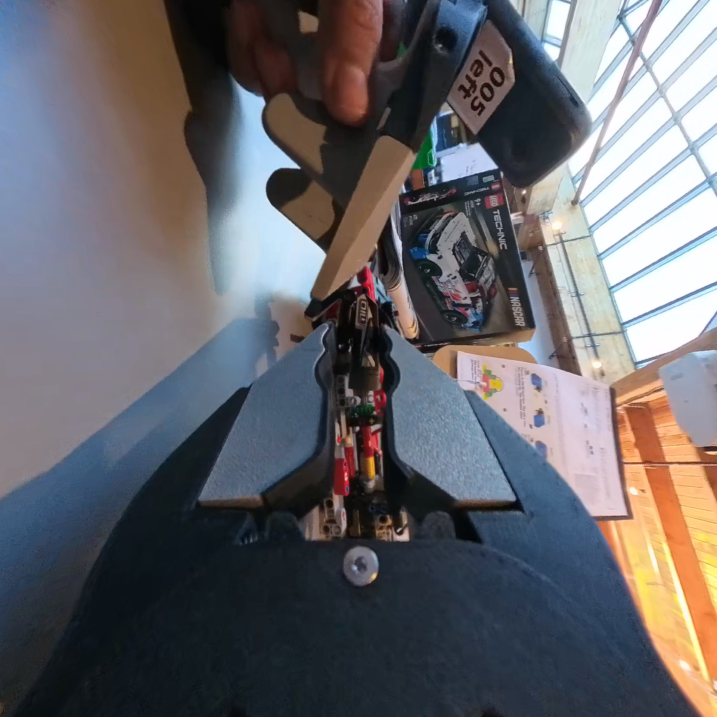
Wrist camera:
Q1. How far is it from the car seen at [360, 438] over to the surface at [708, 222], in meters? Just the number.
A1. 7.33

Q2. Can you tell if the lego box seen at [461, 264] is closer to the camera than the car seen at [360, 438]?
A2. no

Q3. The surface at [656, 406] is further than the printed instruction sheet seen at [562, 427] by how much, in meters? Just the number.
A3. 3.78

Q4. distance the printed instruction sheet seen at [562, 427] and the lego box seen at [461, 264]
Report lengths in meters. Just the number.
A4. 0.41

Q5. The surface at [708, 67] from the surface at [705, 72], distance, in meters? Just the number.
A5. 0.05

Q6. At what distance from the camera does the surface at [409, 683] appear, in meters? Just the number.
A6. 0.04

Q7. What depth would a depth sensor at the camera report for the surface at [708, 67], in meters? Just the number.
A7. 4.27

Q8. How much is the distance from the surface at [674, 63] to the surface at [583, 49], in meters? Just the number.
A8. 1.91

